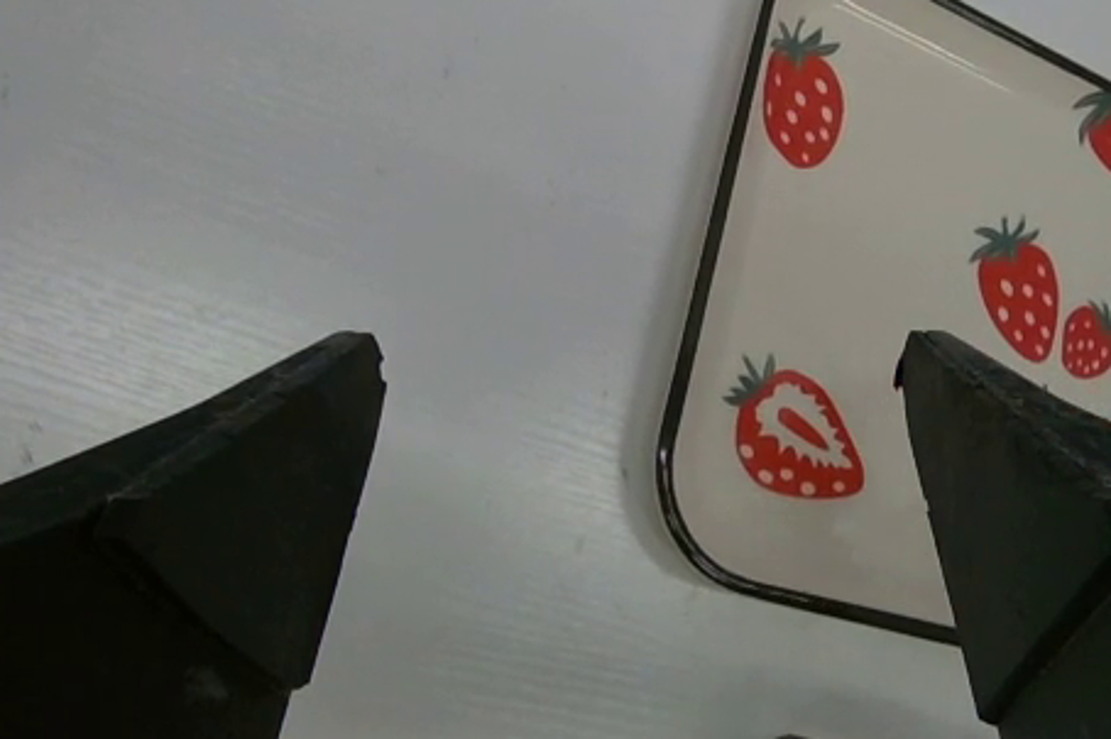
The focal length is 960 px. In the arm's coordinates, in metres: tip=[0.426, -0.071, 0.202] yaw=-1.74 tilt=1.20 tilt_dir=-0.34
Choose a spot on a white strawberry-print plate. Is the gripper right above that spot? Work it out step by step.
White strawberry-print plate: at (928, 172)
Where the gripper would land: (429, 436)
Error right in the picture ≈ 0.203 m
Error up in the picture ≈ 0.117 m
Picture right, in the arm's axes = (cos(yaw), sin(yaw)) = (cos(-1.74), sin(-1.74)) = (-0.168, -0.986)
Picture up, in the arm's axes = (-sin(yaw), cos(yaw)) = (0.986, -0.168)
Move = error right * picture right + error up * picture up = 0.203 * (-0.168, -0.986) + 0.117 * (0.986, -0.168) = (0.081, -0.220) m
Goal = tip + move = (0.426, -0.071) + (0.081, -0.220) = (0.507, -0.291) m
Distance to move = sqrt(0.081^2 + (-0.220)^2) = 0.234 m
Lined up (within 0.02 m)? 0.234 >= 0.02, so no
